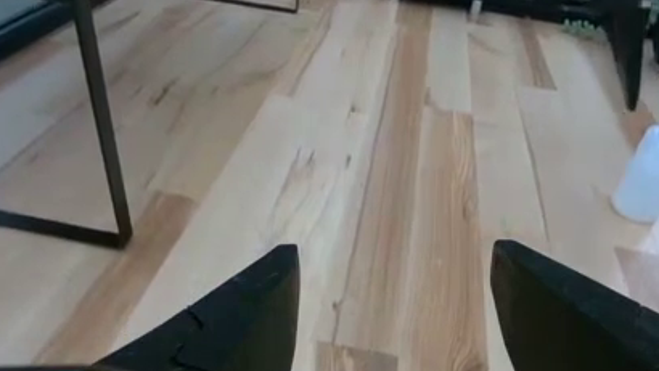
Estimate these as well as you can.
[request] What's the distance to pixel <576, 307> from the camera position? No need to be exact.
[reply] 7 cm
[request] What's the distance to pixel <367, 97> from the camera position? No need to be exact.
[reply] 46 cm
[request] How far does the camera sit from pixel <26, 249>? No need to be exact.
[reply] 29 cm
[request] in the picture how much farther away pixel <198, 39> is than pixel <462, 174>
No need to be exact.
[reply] 15 cm
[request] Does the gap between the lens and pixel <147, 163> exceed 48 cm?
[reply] Nope
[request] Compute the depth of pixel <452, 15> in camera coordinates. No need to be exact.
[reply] 66 cm
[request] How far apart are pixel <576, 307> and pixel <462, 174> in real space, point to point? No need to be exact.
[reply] 31 cm
